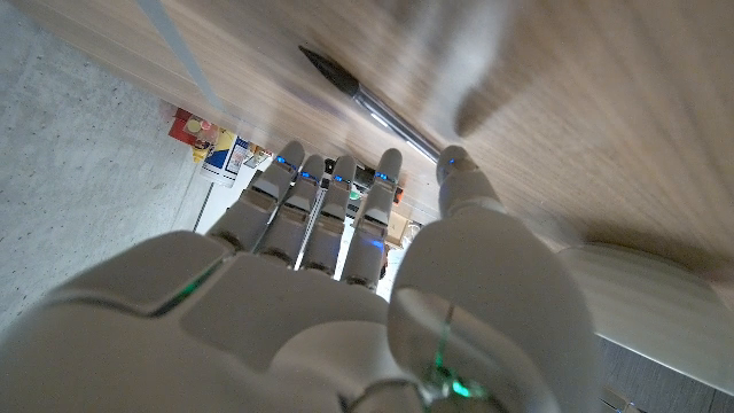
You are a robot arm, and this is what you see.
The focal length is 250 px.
Query: Depth-wise, the pen at 373,106 or the point at 254,87: which comes first?
(A) the point at 254,87
(B) the pen at 373,106
Result: (B) the pen at 373,106
Query: How far off is the point at 76,257 from whoever took this picture?
(A) 1.30 metres
(B) 2.73 metres
(C) 0.62 metres
Result: (C) 0.62 metres
Query: Give me the range from the camera to the point at 354,56.
(A) 0.11 metres
(B) 0.19 metres
(C) 0.32 metres
(D) 0.07 metres
Result: (A) 0.11 metres
Query: Guess how far the point at 176,148 is from the lens.
(A) 1.00 metres
(B) 1.50 metres
Result: (A) 1.00 metres
Query: Report the point-to-point distance between the point at 176,148 and the pen at 373,106.
(A) 1.15 metres
(B) 2.18 metres
Result: (A) 1.15 metres
Query: Say the depth of the point at 62,65.
(A) 0.39 metres
(B) 0.19 metres
Result: (A) 0.39 metres
Query: Answer this for the image: the point at 131,21 closer to the camera than the point at 385,101?
(A) Yes
(B) No
Result: (B) No
Query: Say how far the point at 76,257 is from the point at 354,56.
(A) 0.88 metres
(B) 0.60 metres
Result: (A) 0.88 metres
